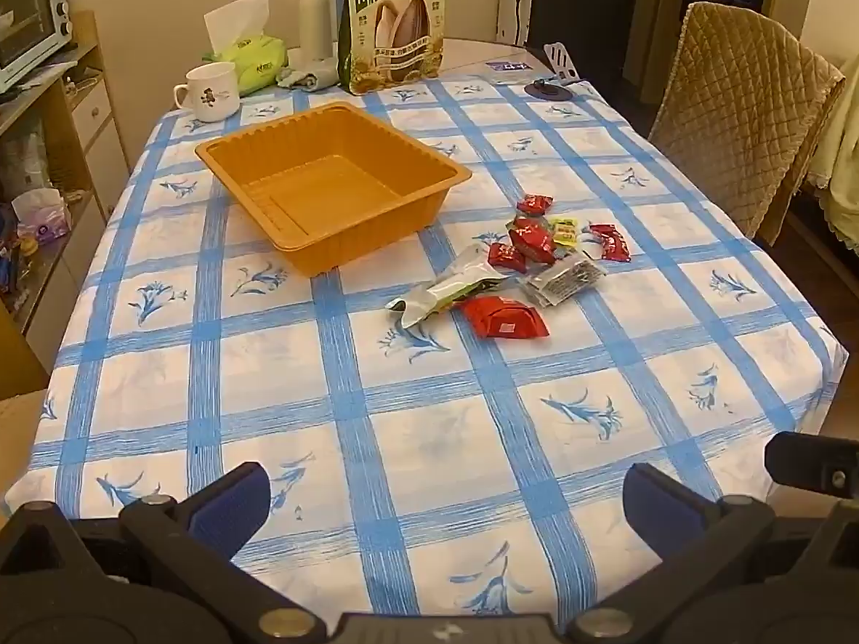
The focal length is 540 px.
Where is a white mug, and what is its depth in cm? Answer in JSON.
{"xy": [211, 91], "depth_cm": 73.2}
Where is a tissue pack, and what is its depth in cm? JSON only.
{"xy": [253, 61], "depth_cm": 83.0}
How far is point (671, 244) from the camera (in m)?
0.579
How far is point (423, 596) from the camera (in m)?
0.307
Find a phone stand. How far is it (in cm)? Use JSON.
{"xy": [551, 79], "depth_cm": 90.9}
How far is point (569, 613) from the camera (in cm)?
30.5
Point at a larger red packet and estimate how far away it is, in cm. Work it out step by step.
Pixel: (503, 318)
Edges: (463, 316), (541, 318)
Size in the image = √((541 - 463)² + (318 - 316)²) = 78 px
Real size ≈ 6.7 cm
Distance = focal length · real size / size in the image = 540 · 6.7 / 78 = 46.4 cm
